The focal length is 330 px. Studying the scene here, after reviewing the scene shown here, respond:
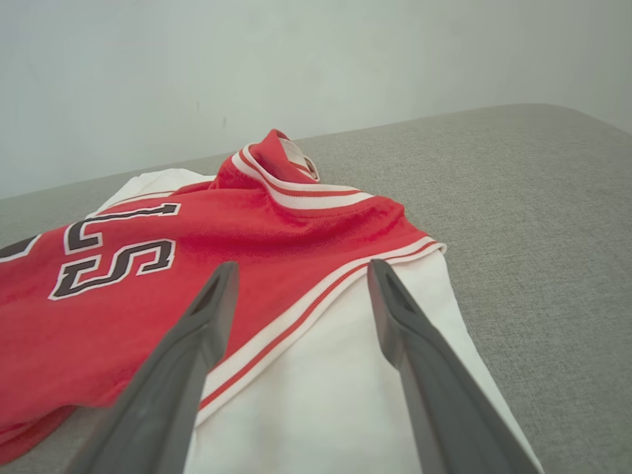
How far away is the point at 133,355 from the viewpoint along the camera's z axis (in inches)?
5.63

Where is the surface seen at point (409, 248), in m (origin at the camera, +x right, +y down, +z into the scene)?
(0.053, 0.007, 0.184)

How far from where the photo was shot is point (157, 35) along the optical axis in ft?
1.593

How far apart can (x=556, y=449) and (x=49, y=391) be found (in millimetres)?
209

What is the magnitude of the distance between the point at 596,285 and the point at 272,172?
192 mm

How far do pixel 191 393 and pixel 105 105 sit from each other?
0.613 m

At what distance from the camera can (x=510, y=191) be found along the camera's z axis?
0.239 m

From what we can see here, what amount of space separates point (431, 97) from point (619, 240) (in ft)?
1.383

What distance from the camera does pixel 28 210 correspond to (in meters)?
0.354

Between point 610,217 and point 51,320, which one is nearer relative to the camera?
point 51,320

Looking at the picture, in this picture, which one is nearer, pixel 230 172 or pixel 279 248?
pixel 279 248

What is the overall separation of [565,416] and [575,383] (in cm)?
1.6

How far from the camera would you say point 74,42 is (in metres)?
0.485

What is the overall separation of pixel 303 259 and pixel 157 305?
0.274 ft

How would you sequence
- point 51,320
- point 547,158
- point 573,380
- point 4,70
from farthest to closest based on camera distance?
point 4,70 → point 547,158 → point 51,320 → point 573,380

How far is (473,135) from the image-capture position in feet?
1.089

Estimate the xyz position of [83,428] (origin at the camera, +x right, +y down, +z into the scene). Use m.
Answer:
(-0.110, 0.090, 0.142)

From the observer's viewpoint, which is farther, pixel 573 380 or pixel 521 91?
pixel 521 91

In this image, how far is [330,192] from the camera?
20.6cm

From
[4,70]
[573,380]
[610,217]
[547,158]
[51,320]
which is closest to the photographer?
[573,380]

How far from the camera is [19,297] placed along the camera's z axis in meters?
0.175

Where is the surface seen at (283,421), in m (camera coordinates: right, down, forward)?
(-0.014, 0.078, 0.130)

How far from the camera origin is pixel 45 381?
0.444 ft
